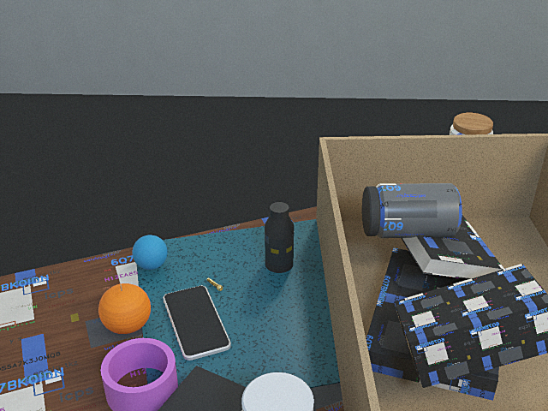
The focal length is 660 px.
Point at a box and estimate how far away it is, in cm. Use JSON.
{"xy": [475, 324], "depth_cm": 77.0}
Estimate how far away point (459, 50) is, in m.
3.56
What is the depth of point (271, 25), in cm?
352.9
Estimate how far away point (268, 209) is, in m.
2.80
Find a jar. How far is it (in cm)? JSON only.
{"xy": [411, 210], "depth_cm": 92.0}
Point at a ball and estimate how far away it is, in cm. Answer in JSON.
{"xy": [150, 252], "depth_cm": 105.3}
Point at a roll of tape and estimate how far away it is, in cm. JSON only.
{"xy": [134, 360], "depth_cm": 89.8}
